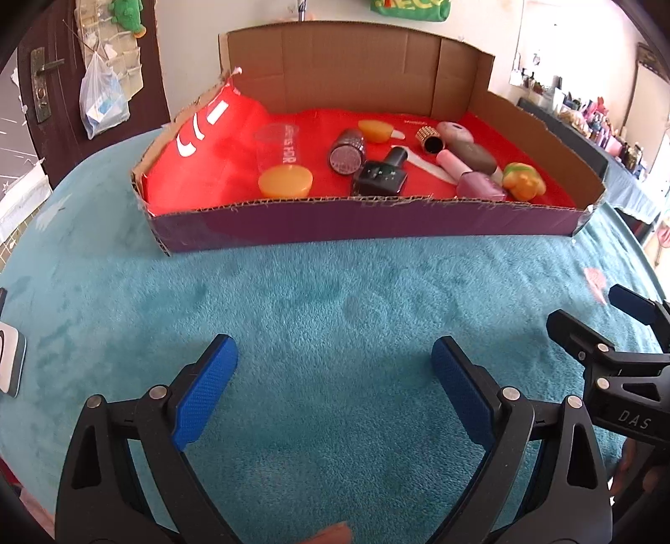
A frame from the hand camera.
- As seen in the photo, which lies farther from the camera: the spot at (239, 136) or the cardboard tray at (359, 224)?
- The spot at (239, 136)
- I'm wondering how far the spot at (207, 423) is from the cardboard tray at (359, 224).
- About 12.5 cm
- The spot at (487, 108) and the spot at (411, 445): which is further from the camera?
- The spot at (487, 108)
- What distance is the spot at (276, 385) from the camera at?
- About 10.2 cm
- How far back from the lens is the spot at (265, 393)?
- About 9.9 cm
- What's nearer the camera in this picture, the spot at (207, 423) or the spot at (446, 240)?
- The spot at (207, 423)
